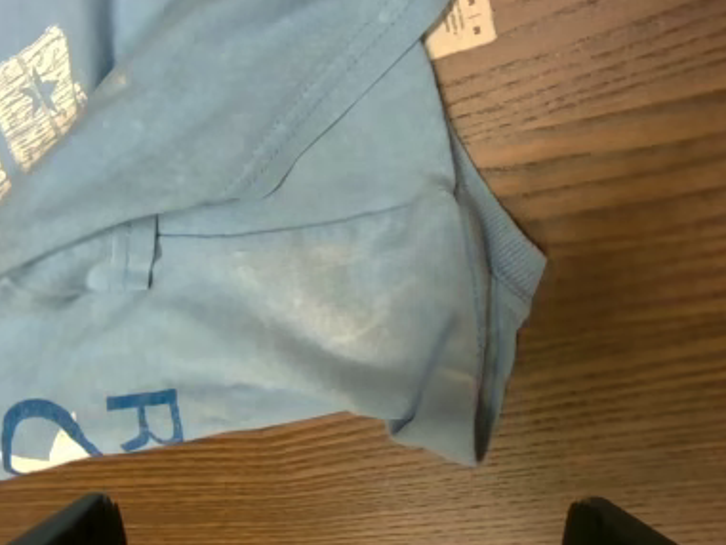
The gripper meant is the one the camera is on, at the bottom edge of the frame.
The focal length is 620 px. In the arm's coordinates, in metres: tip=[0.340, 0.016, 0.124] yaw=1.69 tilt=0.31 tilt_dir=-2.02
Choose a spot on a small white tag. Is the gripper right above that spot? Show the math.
Small white tag: at (463, 31)
Spot straight below the gripper: (438, 313)
Gap right in the picture ≈ 0.003 m
Gap up in the picture ≈ 0.091 m
Picture right, in the arm's axes = (cos(yaw), sin(yaw)) = (cos(1.69), sin(1.69)) = (-0.119, 0.993)
Picture up, in the arm's axes = (-sin(yaw), cos(yaw)) = (-0.993, -0.119)
Move = gap right × picture right + gap up × picture up = 0.003 × (-0.119, 0.993) + 0.091 × (-0.993, -0.119) = (-0.091, -0.008) m
Goal = tip + move = (0.340, 0.016) + (-0.091, -0.008) = (0.249, 0.008) m
Distance to move = √((-0.091)² + (-0.008)²) = 0.091 m
Lined up (within 0.02 m)? 0.091 ≥ 0.02, so no
